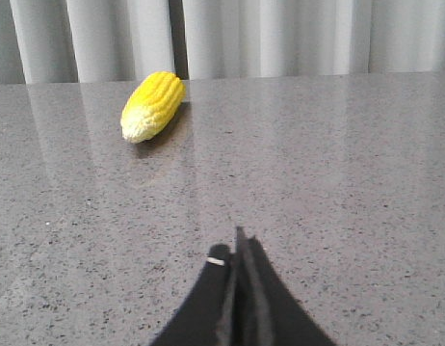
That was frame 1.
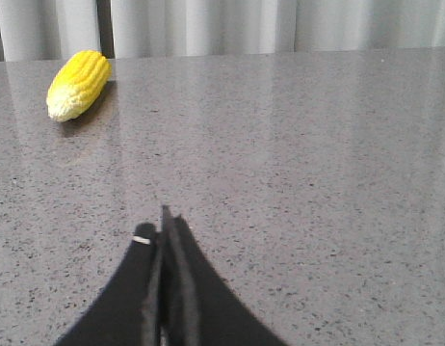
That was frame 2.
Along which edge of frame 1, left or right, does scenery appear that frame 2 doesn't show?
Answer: left
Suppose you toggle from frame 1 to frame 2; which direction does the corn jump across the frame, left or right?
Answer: left
